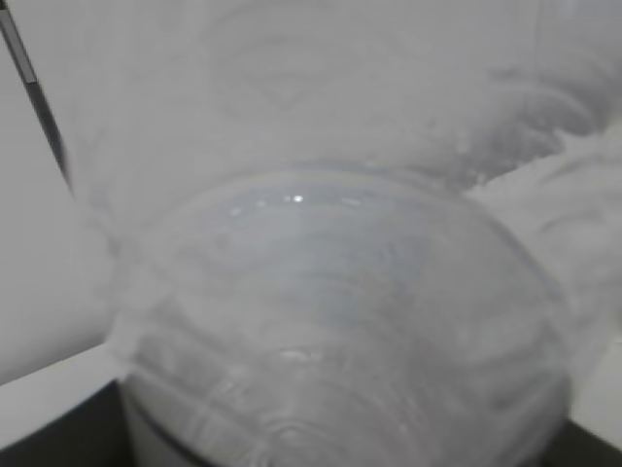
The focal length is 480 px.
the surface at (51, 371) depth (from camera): 0.225 metres
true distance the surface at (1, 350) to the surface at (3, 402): 0.033 metres
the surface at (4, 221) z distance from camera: 0.242 metres
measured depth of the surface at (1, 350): 0.234 metres
